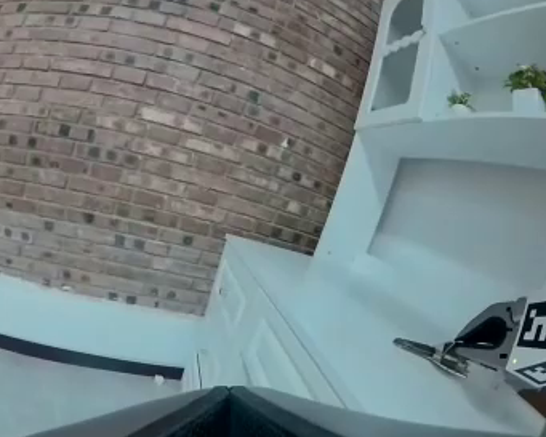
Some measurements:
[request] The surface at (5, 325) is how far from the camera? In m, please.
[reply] 0.575 m
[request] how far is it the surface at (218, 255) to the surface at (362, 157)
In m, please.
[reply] 0.668 m
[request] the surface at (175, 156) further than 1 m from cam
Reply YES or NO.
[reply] NO
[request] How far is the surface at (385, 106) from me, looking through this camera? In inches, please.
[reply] 32.5 in
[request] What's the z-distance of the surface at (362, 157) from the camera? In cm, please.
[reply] 93.0 cm
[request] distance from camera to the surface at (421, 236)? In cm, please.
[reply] 87.4 cm
